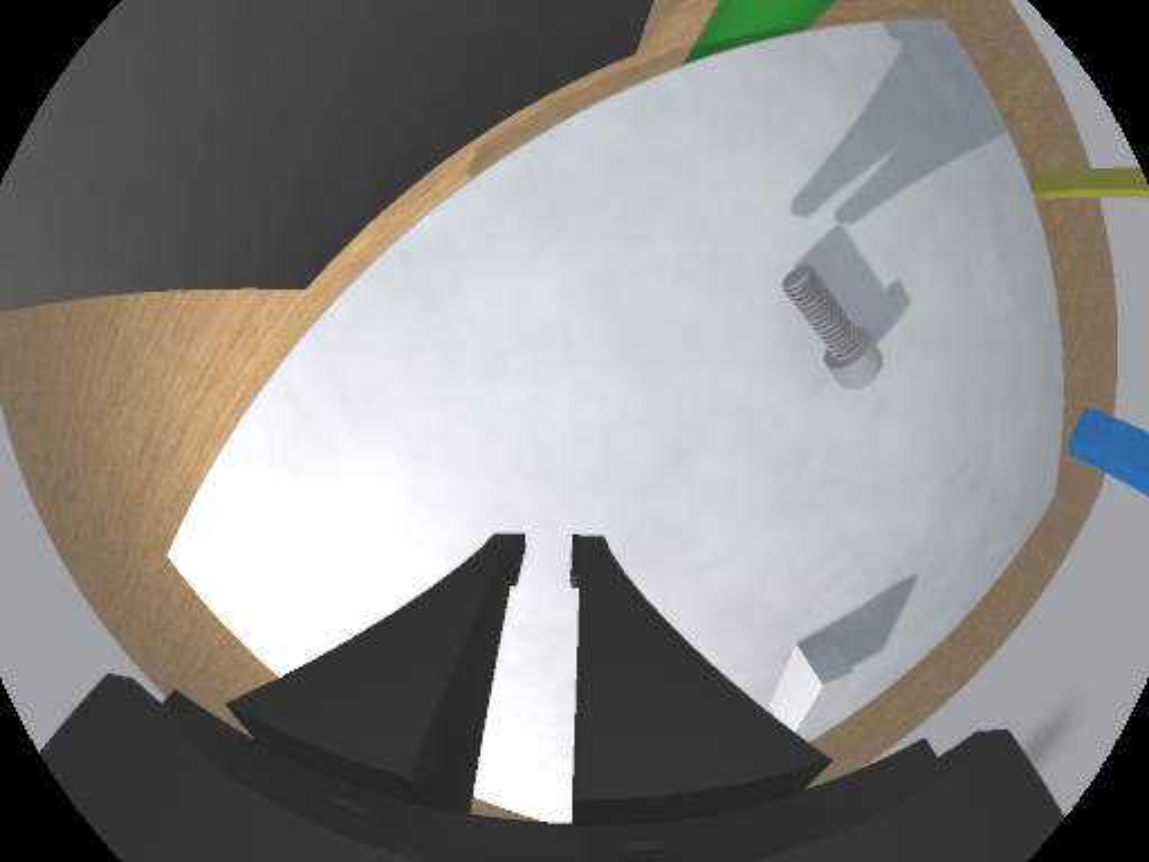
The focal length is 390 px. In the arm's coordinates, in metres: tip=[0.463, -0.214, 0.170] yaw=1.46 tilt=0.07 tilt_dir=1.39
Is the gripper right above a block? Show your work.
Block: pixel (811, 685)
Going straight down, the gripper lands at: (551, 445)
Offset right in the image ≈ 0.193 m
Offset up in the image ≈ -0.192 m
Image right, in the arm's axes = (cos(yaw), sin(yaw)) = (cos(1.46), sin(1.46)) = (0.111, 0.994)
Image up, in the arm's axes = (-sin(yaw), cos(yaw)) = (-0.994, 0.111)
Move = offset right × image right + offset up × image up = 0.193 × (0.111, 0.994) + (-0.192) × (-0.994, 0.111) = (0.212, 0.171) m
Goal = tip + move = (0.463, -0.214) + (0.212, 0.171) = (0.675, -0.043) m
Distance to move = √(0.212² + 0.171²) = 0.272 m
Lined up (within 0.02 m)? 0.272 ≥ 0.02, so no
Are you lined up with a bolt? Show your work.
Bolt: pixel (833, 328)
Going straight down, the gripper lands at: (551, 445)
Offset right in the image ≈ 0.138 m
Offset up in the image ≈ 0.065 m
Image right, in the arm's axes = (cos(yaw), sin(yaw)) = (cos(1.46), sin(1.46)) = (0.111, 0.994)
Image up, in the arm's axes = (-sin(yaw), cos(yaw)) = (-0.994, 0.111)
Move = offset right × image right + offset up × image up = 0.138 × (0.111, 0.994) + 0.065 × (-0.994, 0.111) = (-0.049, 0.144) m
Goal = tip + move = (0.463, -0.214) + (-0.049, 0.144) = (0.414, -0.070) m
Distance to move = √((-0.049)² + 0.144²) = 0.152 m
Lined up (within 0.02 m)? 0.152 ≥ 0.02, so no
